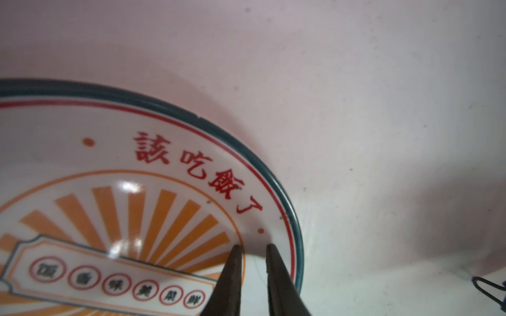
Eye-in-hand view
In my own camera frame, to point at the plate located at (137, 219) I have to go up.
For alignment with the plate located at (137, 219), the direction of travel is left.
